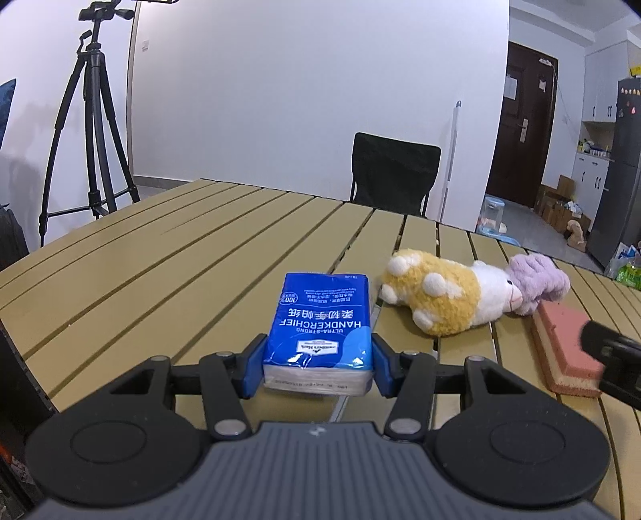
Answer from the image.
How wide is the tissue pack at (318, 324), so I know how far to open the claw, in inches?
1.9in
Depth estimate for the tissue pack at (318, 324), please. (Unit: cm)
14.6cm
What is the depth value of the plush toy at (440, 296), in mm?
216mm
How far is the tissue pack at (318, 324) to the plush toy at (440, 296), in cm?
11.7cm
